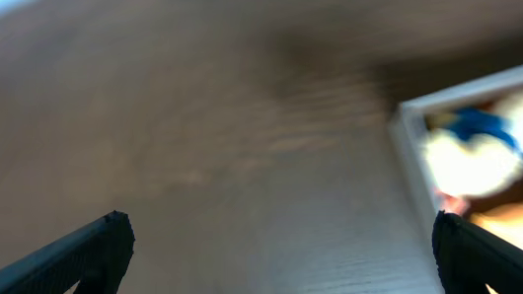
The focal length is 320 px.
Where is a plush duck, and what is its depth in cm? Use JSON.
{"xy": [477, 162], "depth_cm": 31.0}
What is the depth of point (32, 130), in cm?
43.2
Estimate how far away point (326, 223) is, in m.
0.328
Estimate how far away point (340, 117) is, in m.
0.347
